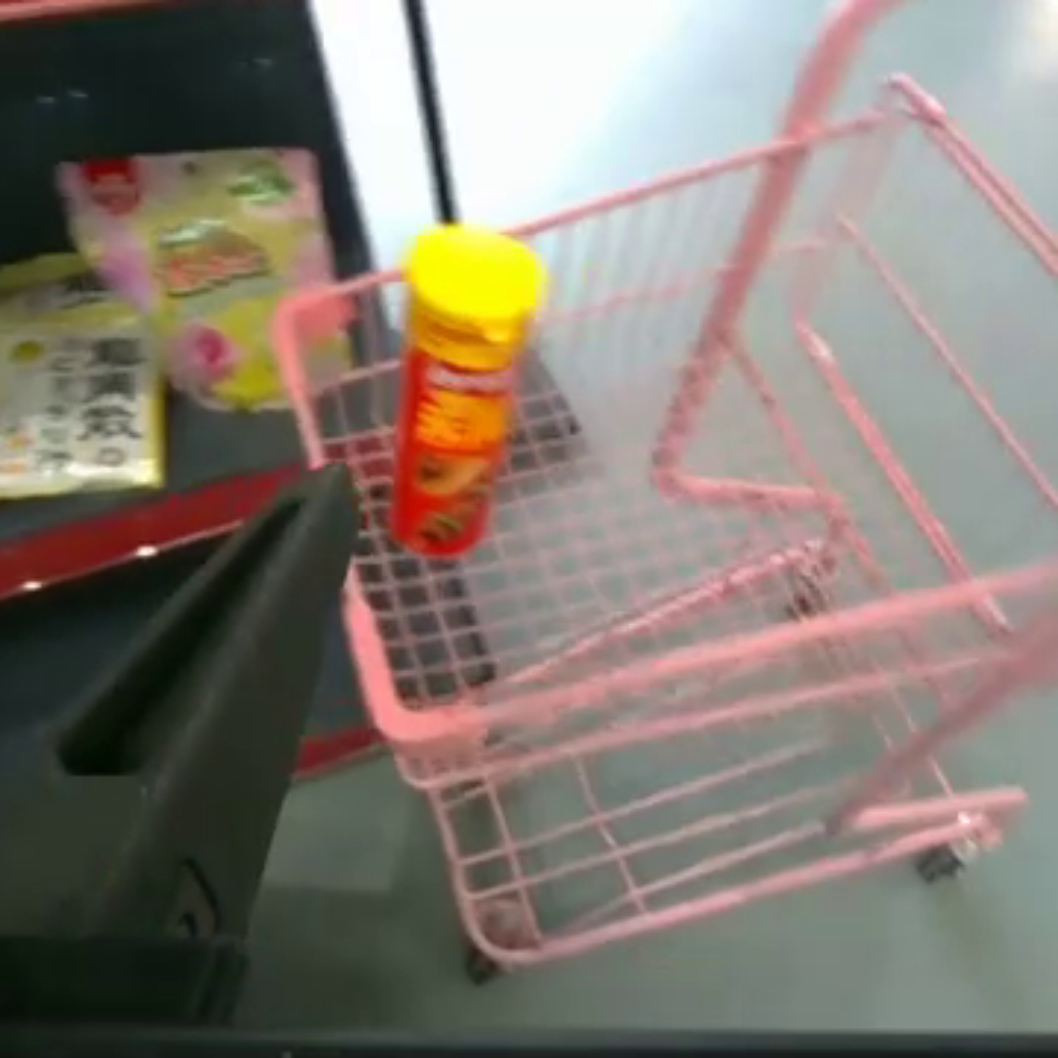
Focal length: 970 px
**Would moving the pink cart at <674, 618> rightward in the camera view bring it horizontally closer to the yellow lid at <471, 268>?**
no

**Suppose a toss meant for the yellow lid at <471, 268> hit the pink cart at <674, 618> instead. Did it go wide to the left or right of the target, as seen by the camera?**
right

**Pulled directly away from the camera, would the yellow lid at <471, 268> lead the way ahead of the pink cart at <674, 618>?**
no

